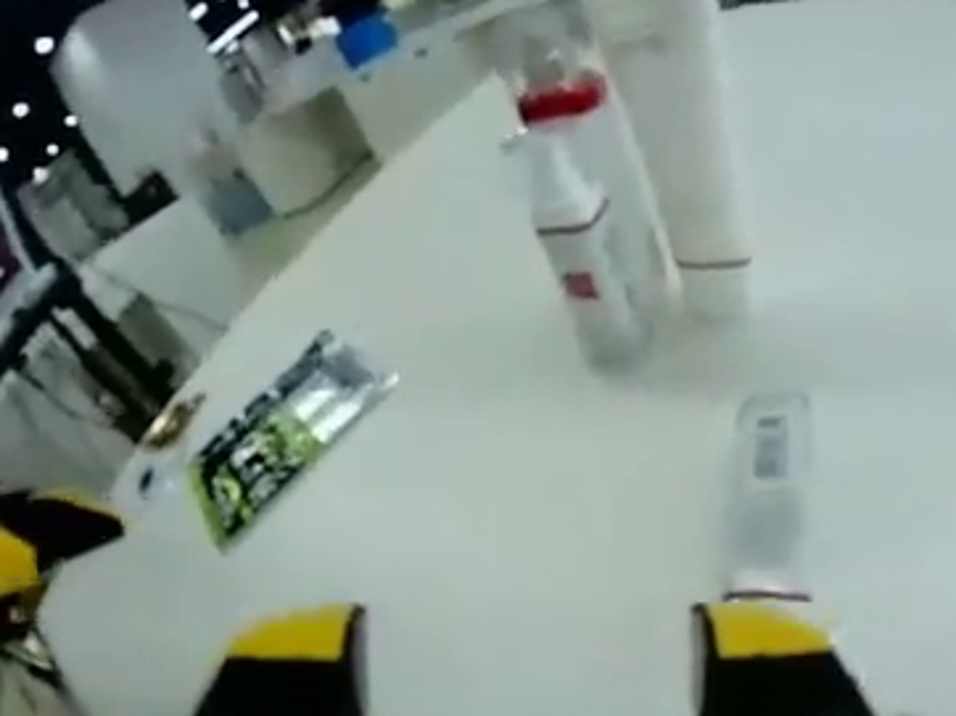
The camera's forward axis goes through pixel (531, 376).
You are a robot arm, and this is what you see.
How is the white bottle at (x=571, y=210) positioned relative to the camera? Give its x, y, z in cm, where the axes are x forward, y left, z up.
[22.2, -1.6, 6.3]
